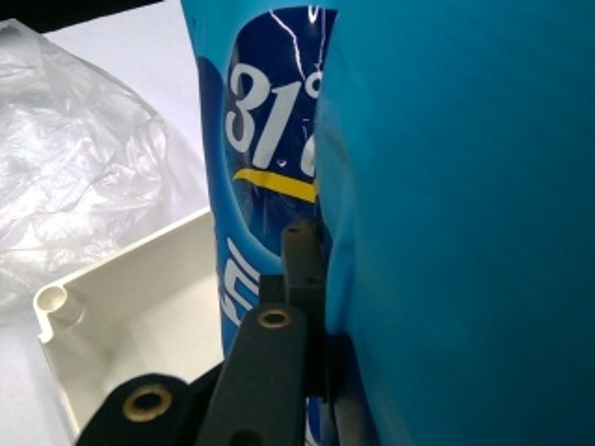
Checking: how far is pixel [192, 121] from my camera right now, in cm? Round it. Roughly 44 cm
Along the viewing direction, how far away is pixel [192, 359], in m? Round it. Roughly 0.30 m
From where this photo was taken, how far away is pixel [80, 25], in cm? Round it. Roughly 53 cm
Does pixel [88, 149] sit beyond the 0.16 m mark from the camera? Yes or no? Yes
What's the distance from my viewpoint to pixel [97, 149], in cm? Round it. Roughly 39 cm
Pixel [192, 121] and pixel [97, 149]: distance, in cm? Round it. Roughly 10 cm
